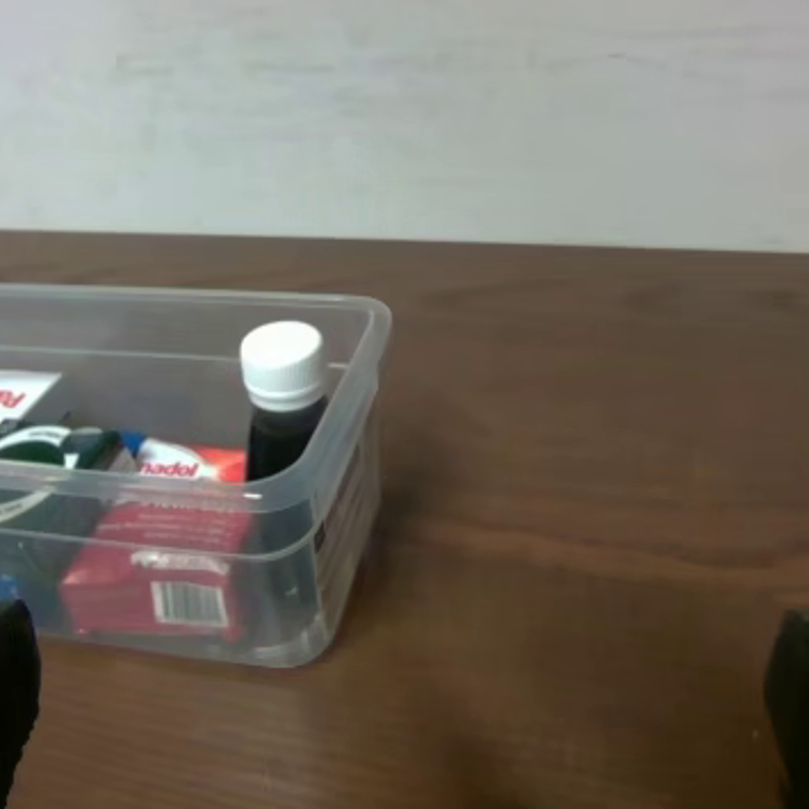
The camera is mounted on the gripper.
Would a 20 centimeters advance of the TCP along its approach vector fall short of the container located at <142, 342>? Yes
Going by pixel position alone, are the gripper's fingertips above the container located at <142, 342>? No
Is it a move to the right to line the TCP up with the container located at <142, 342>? No
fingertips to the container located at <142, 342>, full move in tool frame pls Left 12.5 centimeters, down 5.2 centimeters, forward 25.8 centimeters
